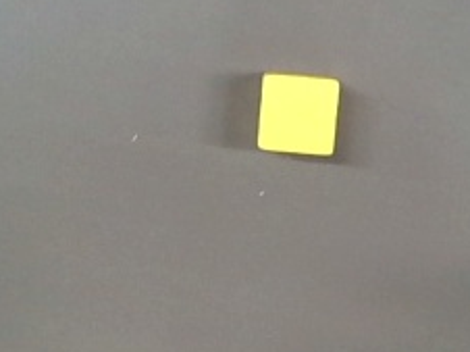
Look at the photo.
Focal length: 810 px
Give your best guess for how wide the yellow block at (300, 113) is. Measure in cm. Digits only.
5.2

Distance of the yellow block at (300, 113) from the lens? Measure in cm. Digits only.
53.4

